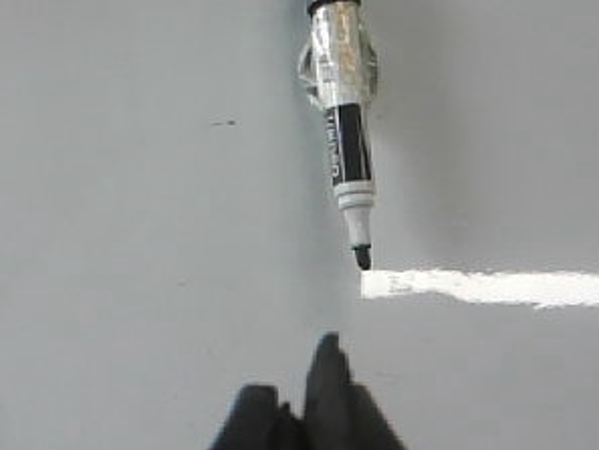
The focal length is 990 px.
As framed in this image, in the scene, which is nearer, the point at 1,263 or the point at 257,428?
the point at 257,428

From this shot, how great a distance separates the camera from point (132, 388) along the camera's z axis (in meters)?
0.35

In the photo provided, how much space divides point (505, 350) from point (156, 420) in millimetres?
126

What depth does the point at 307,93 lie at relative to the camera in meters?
0.37

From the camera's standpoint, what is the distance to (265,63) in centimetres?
36.9

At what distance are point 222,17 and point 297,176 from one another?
6.7 centimetres

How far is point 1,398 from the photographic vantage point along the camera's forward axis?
13.69 inches

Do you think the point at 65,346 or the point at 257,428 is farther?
the point at 65,346

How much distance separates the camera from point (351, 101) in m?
0.34

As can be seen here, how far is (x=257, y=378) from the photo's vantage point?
1.149 ft

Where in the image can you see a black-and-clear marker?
(341, 73)

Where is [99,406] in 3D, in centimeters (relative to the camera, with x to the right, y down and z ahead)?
(-7.0, 6.4, 34.8)

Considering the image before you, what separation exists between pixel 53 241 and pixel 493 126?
0.545 ft

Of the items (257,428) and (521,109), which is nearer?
(257,428)

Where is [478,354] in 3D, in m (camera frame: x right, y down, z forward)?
(0.064, 0.046, 0.352)

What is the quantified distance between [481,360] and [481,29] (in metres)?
0.12

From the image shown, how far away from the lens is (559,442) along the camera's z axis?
34.8 centimetres

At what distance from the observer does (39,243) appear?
35.7cm
